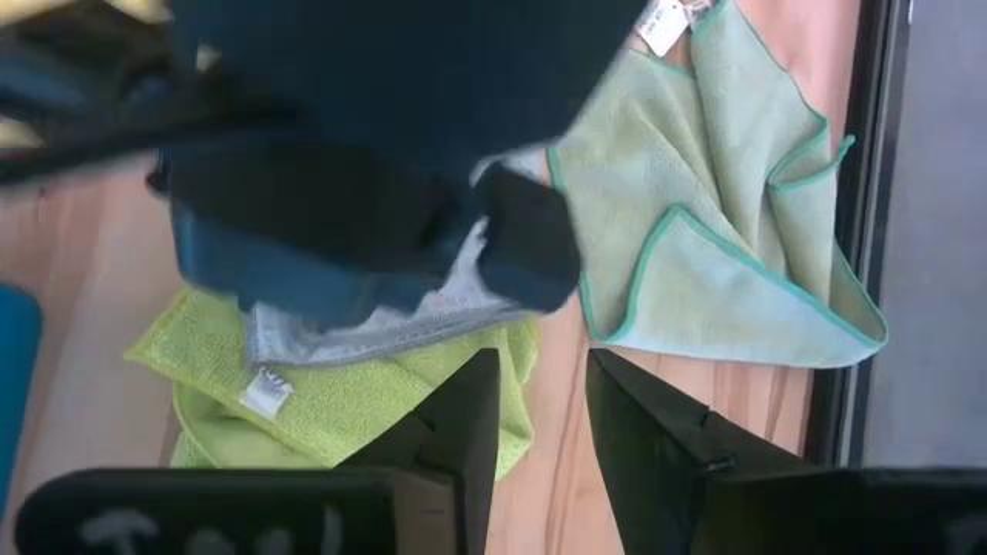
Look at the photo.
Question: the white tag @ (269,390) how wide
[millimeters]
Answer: 20 mm.

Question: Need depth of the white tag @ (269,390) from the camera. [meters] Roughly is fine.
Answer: 0.26 m.

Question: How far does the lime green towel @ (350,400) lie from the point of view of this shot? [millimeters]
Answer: 283 mm.

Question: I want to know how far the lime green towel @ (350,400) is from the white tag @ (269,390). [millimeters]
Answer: 44 mm.

